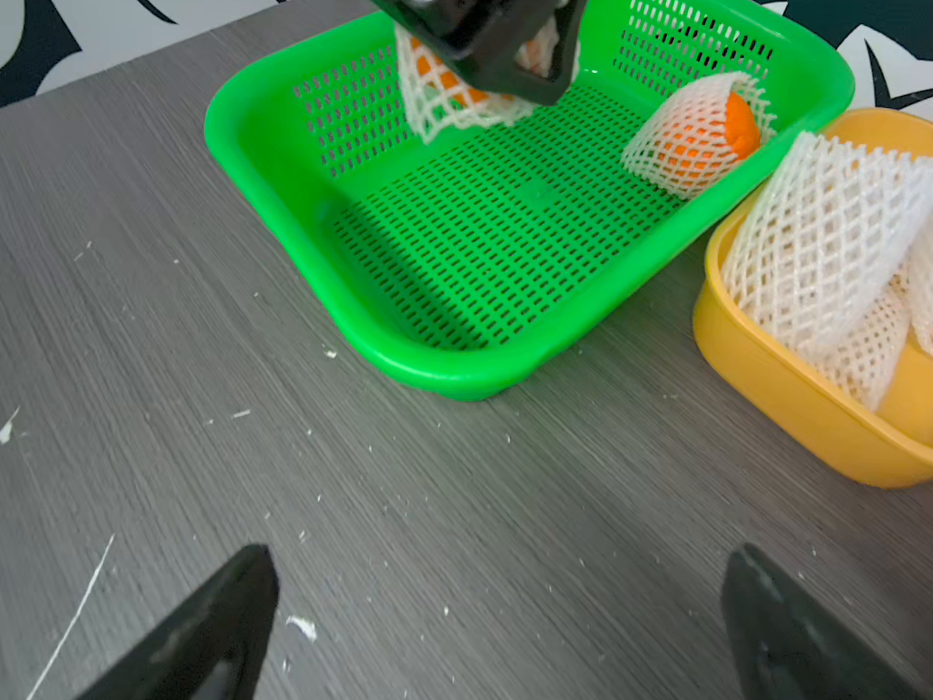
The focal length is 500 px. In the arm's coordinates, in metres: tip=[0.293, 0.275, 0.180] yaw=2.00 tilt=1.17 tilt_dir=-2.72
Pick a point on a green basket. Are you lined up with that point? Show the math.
Green basket: pixel (439, 366)
Where the gripper would land if lowered straight down: (505, 662)
Gap right in the picture ≈ -0.028 m
Gap up in the picture ≈ 0.081 m
Picture right, in the arm's axes = (cos(yaw), sin(yaw)) = (cos(2.00), sin(2.00)) = (-0.416, 0.909)
Picture up, in the arm's axes = (-sin(yaw), cos(yaw)) = (-0.909, -0.416)
Move = gap right × picture right + gap up × picture up = -0.028 × (-0.416, 0.909) + 0.081 × (-0.909, -0.416) = (-0.062, -0.059) m
Goal = tip + move = (0.293, 0.275) + (-0.062, -0.059) = (0.231, 0.216) m
Length of the move = √((-0.062)² + (-0.059)²) = 0.086 m
Lined up (within 0.02 m)? 0.086 ≥ 0.02, so no
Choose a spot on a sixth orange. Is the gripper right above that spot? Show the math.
Sixth orange: pixel (741, 133)
Where the gripper would land if lowered straight down: (505, 662)
Gap right in the picture ≈ 0.154 m
Gap up in the picture ≈ 0.262 m
Picture right, in the arm's axes = (cos(yaw), sin(yaw)) = (cos(2.00), sin(2.00)) = (-0.416, 0.909)
Picture up, in the arm's axes = (-sin(yaw), cos(yaw)) = (-0.909, -0.416)
Move = gap right × picture right + gap up × picture up = 0.154 × (-0.416, 0.909) + 0.262 × (-0.909, -0.416) = (-0.302, 0.031) m
Goal = tip + move = (0.293, 0.275) + (-0.302, 0.031) = (-0.009, 0.306) m
Length of the move = √((-0.302)² + 0.031²) = 0.304 m
Lined up (within 0.02 m)? 0.304 ≥ 0.02, so no
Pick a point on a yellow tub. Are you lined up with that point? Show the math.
Yellow tub: pixel (899, 457)
Where the gripper would land if lowered straight down: (505, 662)
Gap right in the picture ≈ 0.179 m
Gap up in the picture ≈ 0.067 m
Picture right, in the arm's axes = (cos(yaw), sin(yaw)) = (cos(2.00), sin(2.00)) = (-0.416, 0.909)
Picture up, in the arm's axes = (-sin(yaw), cos(yaw)) = (-0.909, -0.416)
Move = gap right × picture right + gap up × picture up = 0.179 × (-0.416, 0.909) + 0.067 × (-0.909, -0.416) = (-0.135, 0.135) m
Goal = tip + move = (0.293, 0.275) + (-0.135, 0.135) = (0.158, 0.410) m
Length of the move = √((-0.135)² + 0.135²) = 0.191 m
Lined up (within 0.02 m)? 0.191 ≥ 0.02, so no
